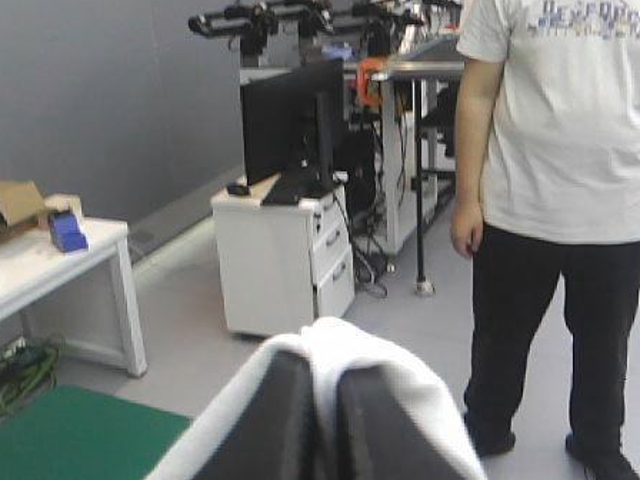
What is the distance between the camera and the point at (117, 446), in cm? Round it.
103 cm
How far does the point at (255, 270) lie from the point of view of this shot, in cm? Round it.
262 cm
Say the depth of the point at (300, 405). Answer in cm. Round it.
10 cm
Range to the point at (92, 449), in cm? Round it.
102 cm
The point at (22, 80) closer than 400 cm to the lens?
Yes
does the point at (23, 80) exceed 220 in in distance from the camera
No
